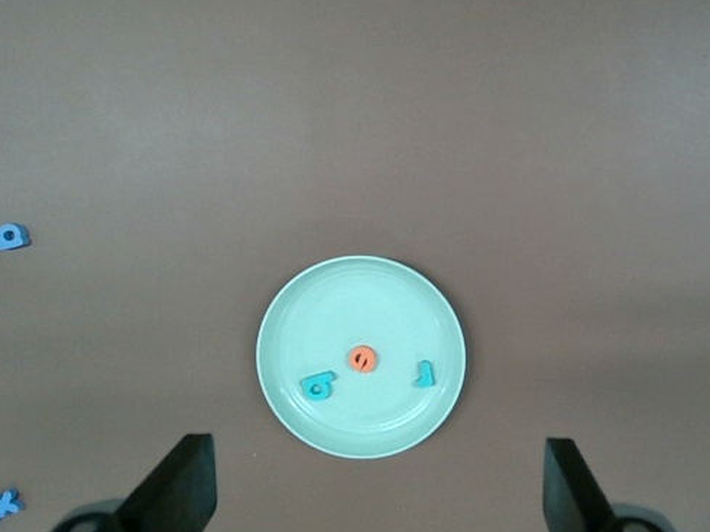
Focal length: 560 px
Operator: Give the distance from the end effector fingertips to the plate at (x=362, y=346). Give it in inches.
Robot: 15.2 inches.
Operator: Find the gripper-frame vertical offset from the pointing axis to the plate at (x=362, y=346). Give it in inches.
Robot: 3.2 inches down.
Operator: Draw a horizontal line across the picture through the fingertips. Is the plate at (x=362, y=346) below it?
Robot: No.
